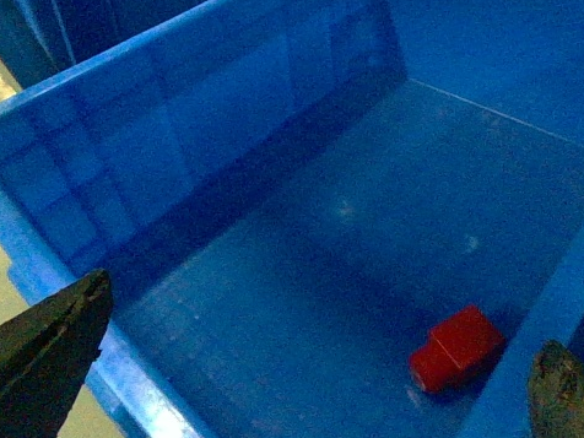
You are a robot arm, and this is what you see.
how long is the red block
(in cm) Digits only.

6.3

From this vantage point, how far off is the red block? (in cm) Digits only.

31.1

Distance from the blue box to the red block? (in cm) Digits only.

27.4

